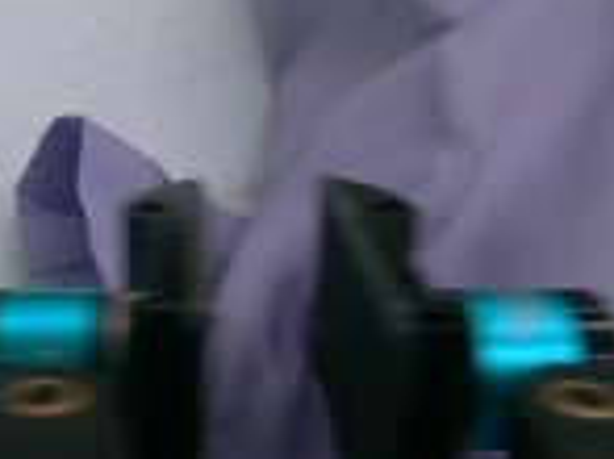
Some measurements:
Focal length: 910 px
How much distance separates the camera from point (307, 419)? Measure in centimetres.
14.0

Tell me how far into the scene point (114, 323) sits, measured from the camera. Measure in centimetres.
8.7

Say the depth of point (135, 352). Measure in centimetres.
8.6

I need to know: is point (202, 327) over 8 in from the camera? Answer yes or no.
no

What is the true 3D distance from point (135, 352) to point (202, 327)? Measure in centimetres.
0.7

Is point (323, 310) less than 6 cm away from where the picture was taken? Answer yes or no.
no

